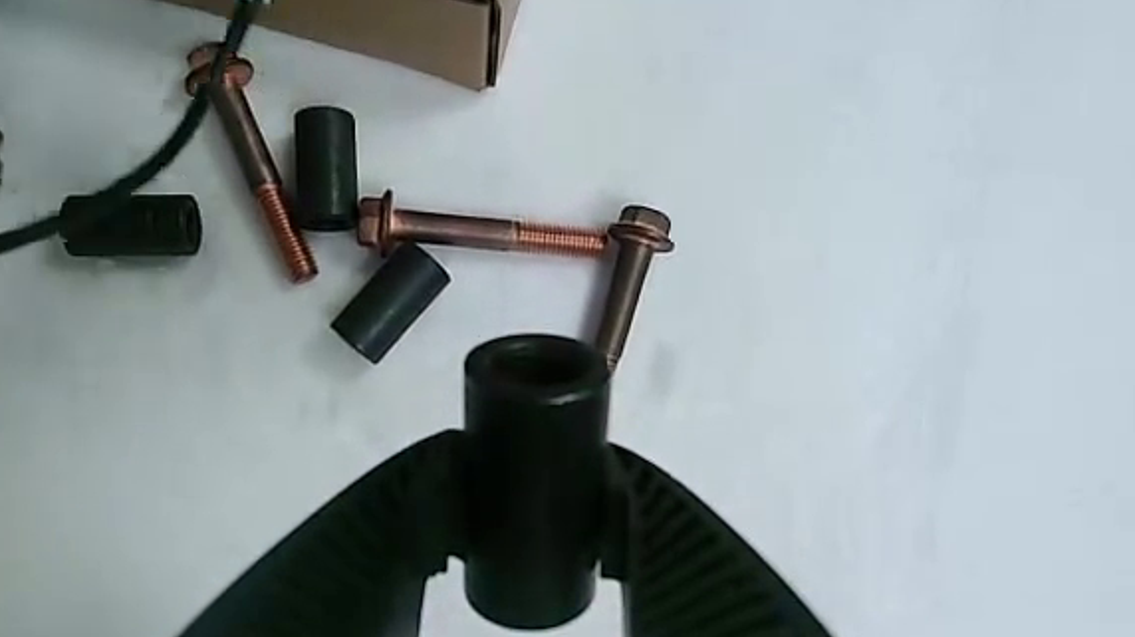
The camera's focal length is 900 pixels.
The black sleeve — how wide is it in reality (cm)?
2.0
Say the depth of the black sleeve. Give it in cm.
11.8
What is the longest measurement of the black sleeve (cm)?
4.2
